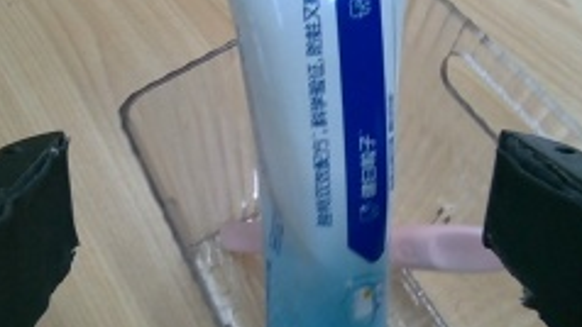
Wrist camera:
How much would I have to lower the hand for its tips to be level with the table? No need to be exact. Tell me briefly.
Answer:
To bring its tips level with the table, the hand must descend 5 inches.
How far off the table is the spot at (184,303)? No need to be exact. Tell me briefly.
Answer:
Relative to the table, the height of the spot at (184,303) is 0 inches.
